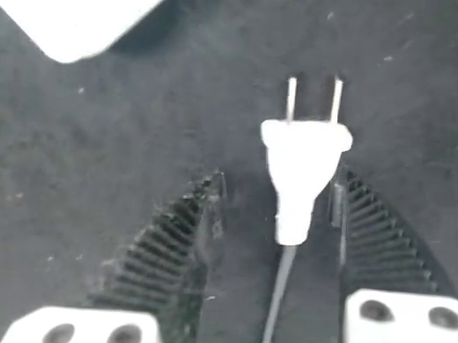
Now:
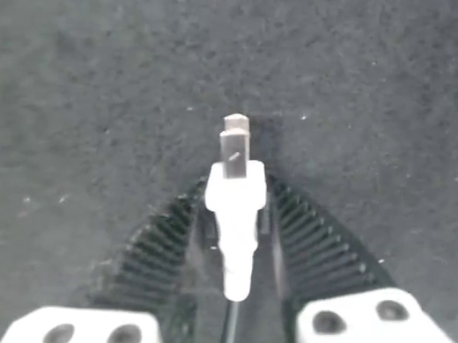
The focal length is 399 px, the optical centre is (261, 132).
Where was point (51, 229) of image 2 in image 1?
[71, 281]
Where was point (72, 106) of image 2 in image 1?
[89, 181]
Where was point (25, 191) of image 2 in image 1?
[49, 250]
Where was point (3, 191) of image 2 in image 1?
[31, 250]
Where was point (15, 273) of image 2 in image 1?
hidden
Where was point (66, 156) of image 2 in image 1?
[83, 221]
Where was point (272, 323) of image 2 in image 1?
out of view
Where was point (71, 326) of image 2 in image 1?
on the gripper
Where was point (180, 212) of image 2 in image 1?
on the gripper
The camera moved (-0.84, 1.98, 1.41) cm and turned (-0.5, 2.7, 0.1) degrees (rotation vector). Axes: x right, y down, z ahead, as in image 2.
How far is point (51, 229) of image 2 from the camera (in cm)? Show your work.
In image 1: (71, 281)
Lens distortion: small
Without the rotation = (71, 281) rotated by (0.5, -2.7, -0.1) degrees = (48, 281)
Parallax in y = 281 - 229 = 52 px
Pixels from centre = 281 - 132 = 149 px
Depth = (focal length * move down - pixels from centre * move ahead) / parallax = (399 * 1.98 - 149 * 1.41) / 52 = (790.02 - 210.09) / 52 = 579.93 / 52 = 11.2 cm
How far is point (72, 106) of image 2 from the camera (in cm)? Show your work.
In image 1: (89, 181)
Lens distortion: small
Without the rotation = (89, 181) rotated by (0.5, -2.7, -0.1) degrees = (67, 179)
Parallax in y = 179 - 106 = 73 px
Pixels from centre = 179 - 132 = 47 px
Depth = (focal length * move down - pixels from centre * move ahead) / parallax = (399 * 1.98 - 47 * 1.41) / 73 = (790.02 - 66.27) / 73 = 723.75 / 73 = 9.9 cm
